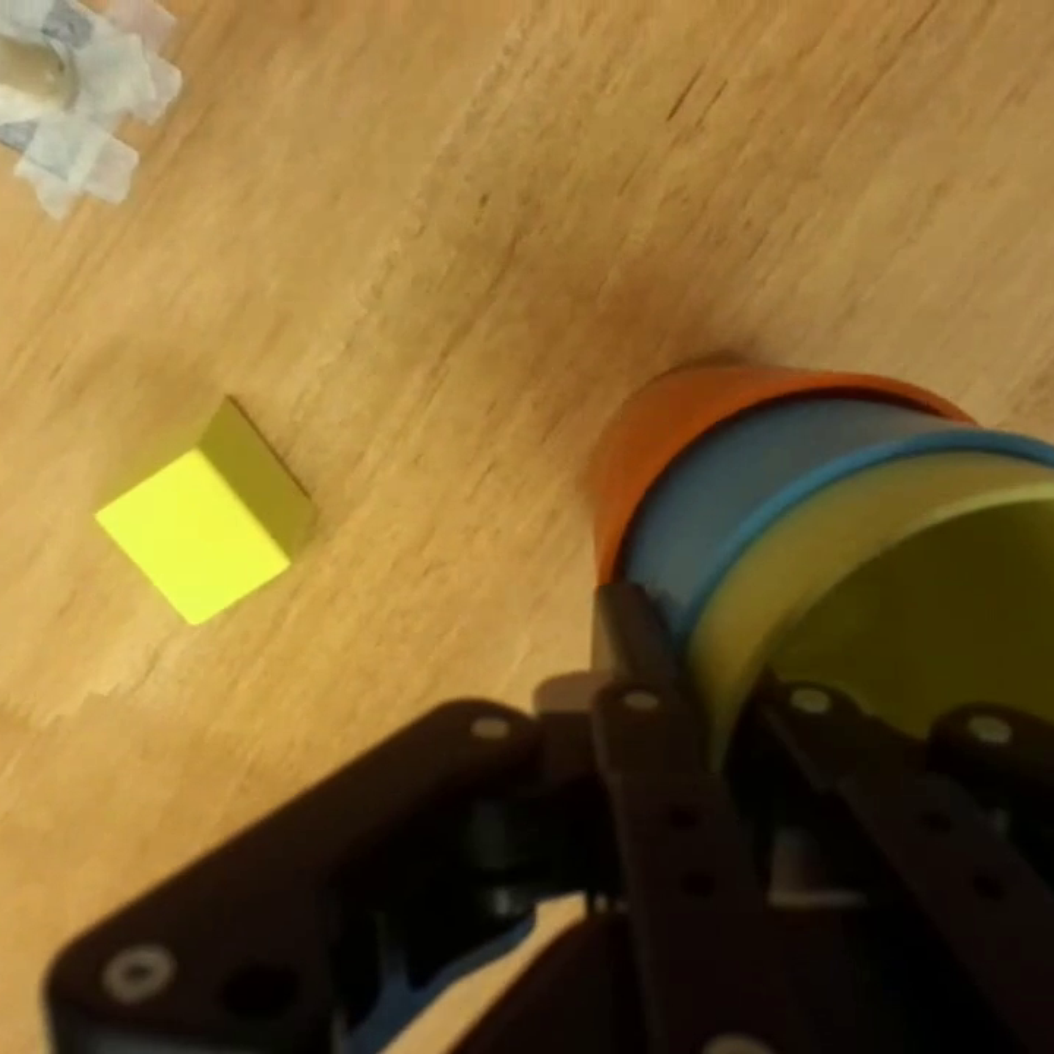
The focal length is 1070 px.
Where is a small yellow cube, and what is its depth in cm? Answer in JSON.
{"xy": [193, 536], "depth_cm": 23.2}
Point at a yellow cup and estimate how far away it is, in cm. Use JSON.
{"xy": [1043, 628], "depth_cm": 18.0}
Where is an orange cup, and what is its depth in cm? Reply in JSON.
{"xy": [656, 438], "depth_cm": 20.2}
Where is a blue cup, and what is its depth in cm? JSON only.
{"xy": [767, 447], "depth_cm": 16.9}
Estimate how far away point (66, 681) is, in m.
0.277
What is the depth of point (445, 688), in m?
0.290
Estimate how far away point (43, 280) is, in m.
0.233
